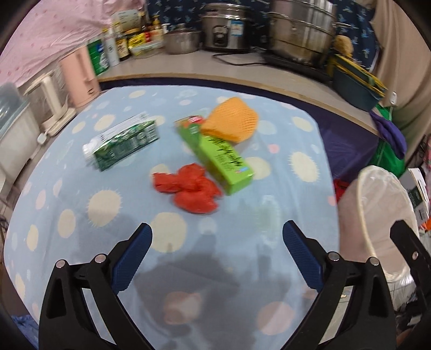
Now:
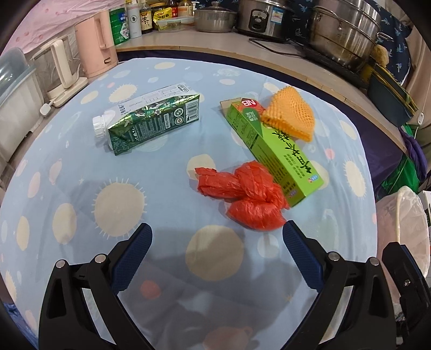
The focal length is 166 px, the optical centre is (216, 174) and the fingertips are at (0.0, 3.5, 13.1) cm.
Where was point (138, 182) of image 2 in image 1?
[117, 188]
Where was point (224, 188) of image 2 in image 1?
[169, 185]
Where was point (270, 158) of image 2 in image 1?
[208, 159]
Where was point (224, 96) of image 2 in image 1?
[179, 116]
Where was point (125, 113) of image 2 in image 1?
[104, 140]
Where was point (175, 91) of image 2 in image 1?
[138, 120]
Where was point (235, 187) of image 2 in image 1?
[176, 183]
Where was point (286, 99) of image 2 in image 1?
[227, 109]
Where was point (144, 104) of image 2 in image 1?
[116, 133]
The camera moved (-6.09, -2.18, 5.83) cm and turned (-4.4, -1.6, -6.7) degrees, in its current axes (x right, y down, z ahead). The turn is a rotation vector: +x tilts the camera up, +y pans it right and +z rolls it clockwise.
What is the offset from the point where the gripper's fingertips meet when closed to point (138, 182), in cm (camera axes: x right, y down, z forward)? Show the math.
Match in image 1: (117, 188)
Lens distortion: significant, but it mostly cancels in the depth
Without the rotation = (117, 188) rotated by (4.4, 1.6, 6.7) degrees = (123, 164)
Parallax in y = 164 − 182 = -18 px
Pixels from centre = 164 − 174 = -10 px
Depth = (focal length × move down − pixels from centre × move ahead) ÷ parallax = (166 × (-2.18) − (-10) × 5.83) ÷ (-18) = (-361.88 − (-58.3)) ÷ (-18) = -303.58 ÷ (-18) = 16.9 cm
Right of the camera ≈ -8.6 cm
Down from the camera ≈ 0.8 cm
From the fingertips = (right, down, depth) − fingertips = (-8.6, 0.8, 16.9) − (0.0, 3.5, 13.1) = (-8.6, -2.7, 3.8) cm
Is that point where the fingertips would close? no
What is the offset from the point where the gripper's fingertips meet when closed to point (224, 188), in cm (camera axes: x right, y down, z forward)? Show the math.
Match in image 1: (169, 185)
Lens distortion: small
Without the rotation = (169, 185) rotated by (4.4, 1.6, 6.7) degrees = (174, 167)
Parallax in x = 174 − 224 = -50 px
Pixels from centre = 174 − 216 = -42 px
Depth = (focal length × move right − pixels from centre × move ahead) ÷ parallax = (166 × (-6.09) − (-42) × 5.83) ÷ (-50) = (-1010.94 − (-244.86)) ÷ (-50) = -766.08 ÷ (-50) = 15.3 cm
Right of the camera = (x − centre x) × depth ÷ focal length = (224 − 216) × 15.3 ÷ 166 = 0.7 cm
Down from the camera = (y − centre y) × depth ÷ focal length = (188 − 174) × 15.3 ÷ 166 = 1.3 cm
From the fingertips = (right, down, depth) − fingertips = (0.7, 1.3, 15.3) − (0.0, 3.5, 13.1) = (0.7, -2.2, 2.2) cm
Is that point where the fingertips would close? no
